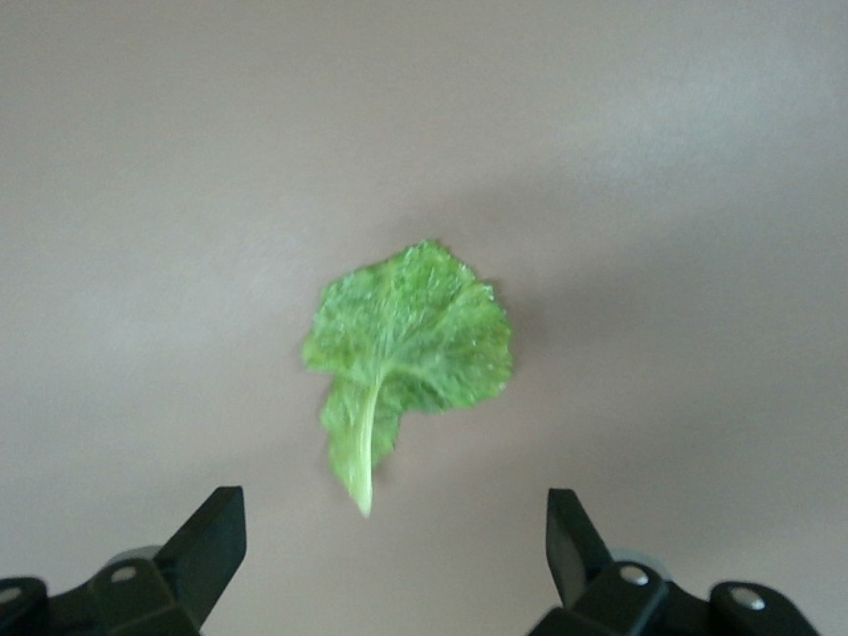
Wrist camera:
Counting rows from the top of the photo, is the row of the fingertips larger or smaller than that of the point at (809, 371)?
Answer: larger
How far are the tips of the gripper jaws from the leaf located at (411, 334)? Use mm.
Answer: 169mm
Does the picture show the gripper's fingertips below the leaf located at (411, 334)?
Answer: yes
